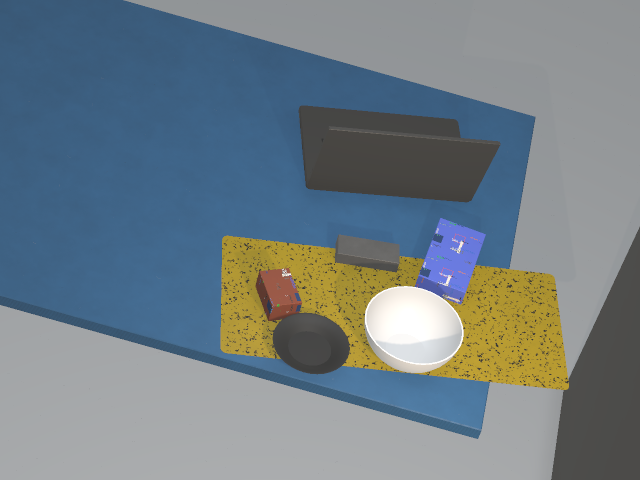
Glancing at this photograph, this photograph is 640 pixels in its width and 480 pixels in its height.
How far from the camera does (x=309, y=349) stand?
12.230 ft

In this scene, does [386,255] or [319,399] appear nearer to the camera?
[386,255]

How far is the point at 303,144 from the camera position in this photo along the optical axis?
13.391 feet

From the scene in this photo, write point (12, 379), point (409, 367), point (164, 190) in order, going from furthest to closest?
point (12, 379) → point (164, 190) → point (409, 367)

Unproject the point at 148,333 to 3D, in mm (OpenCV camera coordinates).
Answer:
(-317, 173, 3683)

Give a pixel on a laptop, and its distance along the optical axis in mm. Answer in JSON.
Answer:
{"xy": [391, 154], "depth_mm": 3912}

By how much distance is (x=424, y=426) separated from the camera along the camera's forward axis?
4.753m

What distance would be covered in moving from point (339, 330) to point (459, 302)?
0.889 feet

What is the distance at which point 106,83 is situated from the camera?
4.103 meters

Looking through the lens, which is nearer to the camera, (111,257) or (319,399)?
(111,257)

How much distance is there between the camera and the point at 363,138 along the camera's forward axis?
386.0cm

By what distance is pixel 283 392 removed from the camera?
473.7 centimetres

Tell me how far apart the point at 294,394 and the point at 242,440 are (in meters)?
0.196

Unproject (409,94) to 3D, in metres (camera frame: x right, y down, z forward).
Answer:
(0.191, -0.311, 4.264)

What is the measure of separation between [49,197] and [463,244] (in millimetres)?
817

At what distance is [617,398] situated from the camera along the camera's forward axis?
163.89 inches

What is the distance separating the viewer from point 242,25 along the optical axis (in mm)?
5585

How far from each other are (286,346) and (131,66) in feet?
2.562
